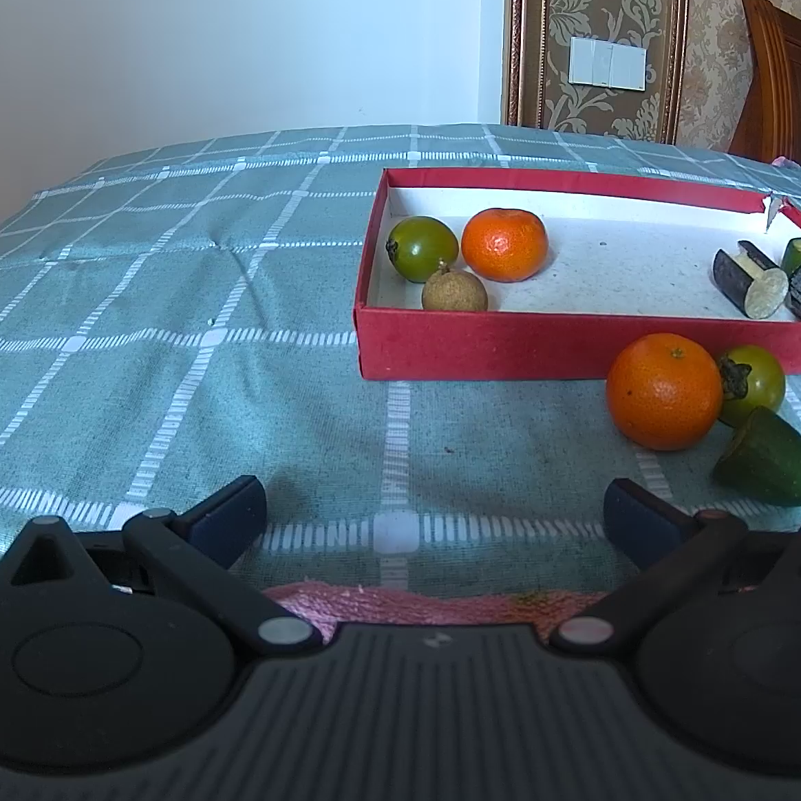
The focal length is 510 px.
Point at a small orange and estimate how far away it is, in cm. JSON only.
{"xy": [662, 381], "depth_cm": 16.0}
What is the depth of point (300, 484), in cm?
15.9
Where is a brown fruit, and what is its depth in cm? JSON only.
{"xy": [448, 291], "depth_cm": 21.4}
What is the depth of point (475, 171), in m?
0.334
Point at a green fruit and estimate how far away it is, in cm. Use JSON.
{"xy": [421, 241], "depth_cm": 24.8}
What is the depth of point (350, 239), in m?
0.320
